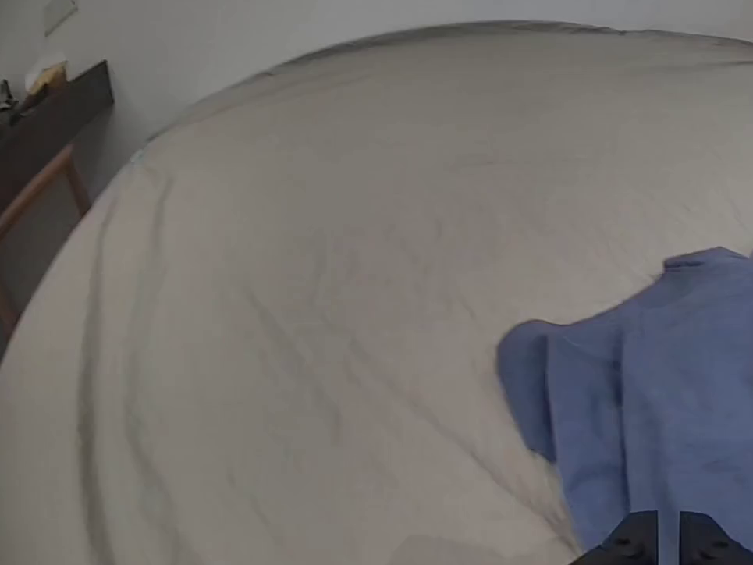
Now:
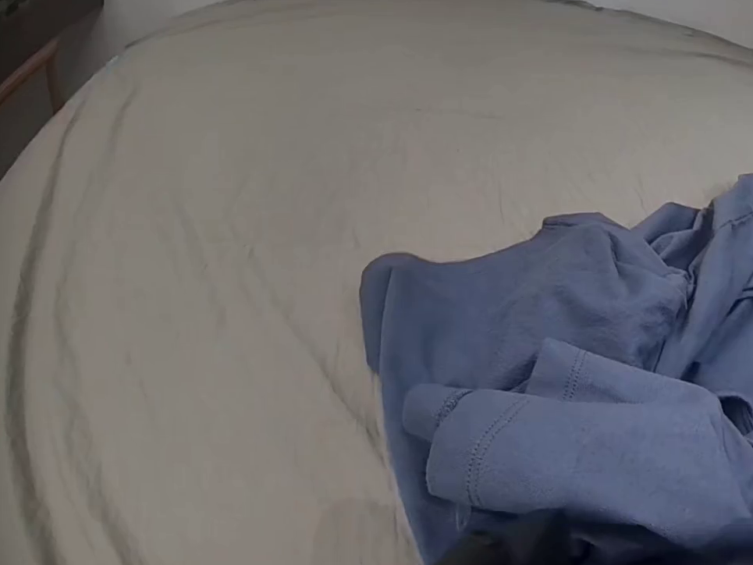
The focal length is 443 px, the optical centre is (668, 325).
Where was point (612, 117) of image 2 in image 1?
[683, 142]
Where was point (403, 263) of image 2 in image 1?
[545, 330]
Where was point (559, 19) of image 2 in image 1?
[590, 50]
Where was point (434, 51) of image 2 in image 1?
[481, 100]
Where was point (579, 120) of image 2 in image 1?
[653, 150]
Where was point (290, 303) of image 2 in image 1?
[417, 391]
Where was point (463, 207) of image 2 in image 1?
[574, 260]
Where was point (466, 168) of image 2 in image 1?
[561, 217]
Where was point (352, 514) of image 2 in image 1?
out of view
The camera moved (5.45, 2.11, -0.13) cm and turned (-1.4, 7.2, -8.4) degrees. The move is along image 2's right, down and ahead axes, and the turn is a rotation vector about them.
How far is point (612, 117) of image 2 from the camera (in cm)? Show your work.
Same point in image 1: (683, 142)
Lens distortion: too large to triangulate
Depth by eye ≈ 48.8 cm
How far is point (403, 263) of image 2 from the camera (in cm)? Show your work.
Same point in image 1: (545, 330)
Lens distortion: too large to triangulate
Depth by eye ≈ 22.6 cm
